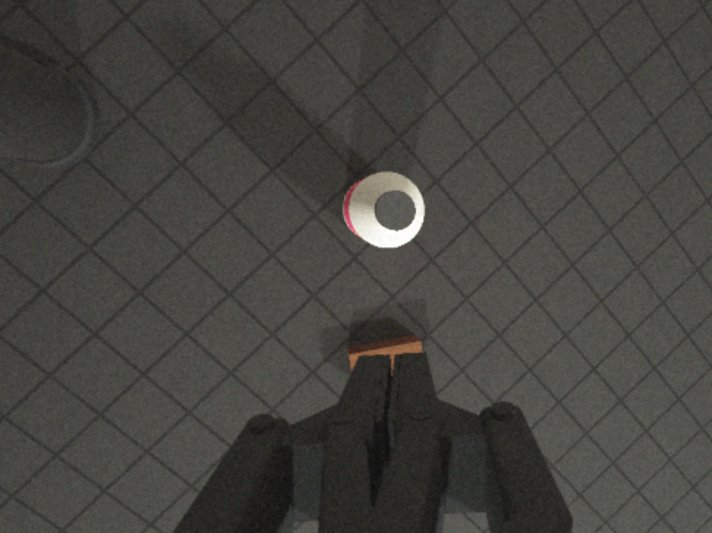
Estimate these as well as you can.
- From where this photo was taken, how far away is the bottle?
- ~408 millimetres
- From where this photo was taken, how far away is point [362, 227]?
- ~445 millimetres
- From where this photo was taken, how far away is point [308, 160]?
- ~535 millimetres
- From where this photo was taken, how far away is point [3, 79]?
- ~336 millimetres
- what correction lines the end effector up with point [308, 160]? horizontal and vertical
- left: 104 millimetres, then up: 12 millimetres
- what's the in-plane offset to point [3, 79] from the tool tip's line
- left: 249 millimetres, then up: 78 millimetres
